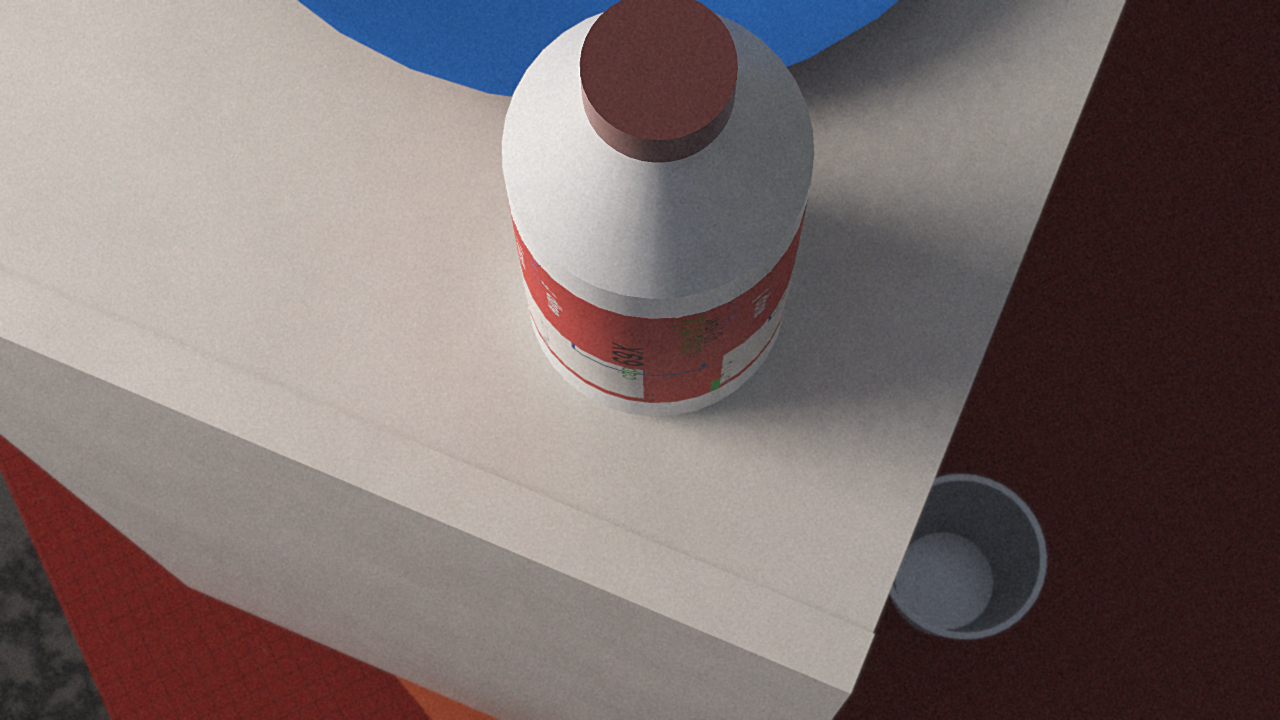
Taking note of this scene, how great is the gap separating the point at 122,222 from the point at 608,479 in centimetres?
14.1

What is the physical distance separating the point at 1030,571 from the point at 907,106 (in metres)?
0.534

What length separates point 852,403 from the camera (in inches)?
23.32

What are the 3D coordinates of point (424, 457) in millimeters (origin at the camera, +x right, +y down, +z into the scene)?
(-54, 24, 589)

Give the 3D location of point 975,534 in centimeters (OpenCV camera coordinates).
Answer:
(16.4, 8.5, 116.1)

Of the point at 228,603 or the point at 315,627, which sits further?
the point at 228,603

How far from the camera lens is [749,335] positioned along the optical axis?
54.6 centimetres

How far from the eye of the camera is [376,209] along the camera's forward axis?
1.986 feet

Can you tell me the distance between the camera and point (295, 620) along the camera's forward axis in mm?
1092

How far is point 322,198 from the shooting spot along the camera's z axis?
0.606 metres

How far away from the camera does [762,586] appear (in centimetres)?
58.1

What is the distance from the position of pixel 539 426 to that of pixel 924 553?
60.7cm

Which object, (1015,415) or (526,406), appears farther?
(1015,415)

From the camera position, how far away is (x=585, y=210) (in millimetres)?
476

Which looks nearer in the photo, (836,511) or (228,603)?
(836,511)

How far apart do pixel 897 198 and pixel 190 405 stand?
186 millimetres

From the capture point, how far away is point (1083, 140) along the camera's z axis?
122.7cm
